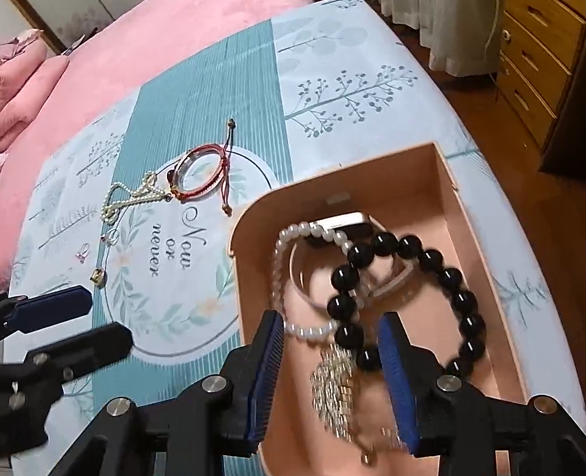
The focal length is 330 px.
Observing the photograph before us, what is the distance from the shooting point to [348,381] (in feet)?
0.533

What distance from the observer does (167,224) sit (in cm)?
28.9

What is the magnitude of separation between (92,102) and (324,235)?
43.22 inches

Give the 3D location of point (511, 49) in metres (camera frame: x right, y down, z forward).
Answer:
(0.639, -0.582, 0.703)

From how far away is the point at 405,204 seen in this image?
8.19 inches

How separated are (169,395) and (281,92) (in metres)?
0.295

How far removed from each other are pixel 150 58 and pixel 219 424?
1058 millimetres

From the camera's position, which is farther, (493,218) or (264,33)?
(264,33)

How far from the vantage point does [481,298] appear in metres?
0.153

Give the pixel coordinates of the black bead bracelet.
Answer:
(428, 298)

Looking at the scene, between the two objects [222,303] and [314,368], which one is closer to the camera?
[314,368]

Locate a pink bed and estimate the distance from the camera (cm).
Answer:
[145, 36], 100.4 cm

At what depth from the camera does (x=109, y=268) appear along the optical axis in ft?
0.980

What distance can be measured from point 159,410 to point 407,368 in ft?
0.225

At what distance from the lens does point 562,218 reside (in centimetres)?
73.0

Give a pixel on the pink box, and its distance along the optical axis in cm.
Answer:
(442, 218), 19.9 cm

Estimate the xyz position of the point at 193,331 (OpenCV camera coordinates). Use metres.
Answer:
(-0.076, 0.070, 0.233)

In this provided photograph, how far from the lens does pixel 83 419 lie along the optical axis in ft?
0.781

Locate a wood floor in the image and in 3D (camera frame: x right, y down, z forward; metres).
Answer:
[508, 164], at (0.676, -0.239, 0.859)

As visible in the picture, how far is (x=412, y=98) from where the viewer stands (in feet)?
0.833

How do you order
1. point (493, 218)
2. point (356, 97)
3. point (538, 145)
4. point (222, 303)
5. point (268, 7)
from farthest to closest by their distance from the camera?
point (538, 145) > point (268, 7) > point (356, 97) > point (222, 303) > point (493, 218)
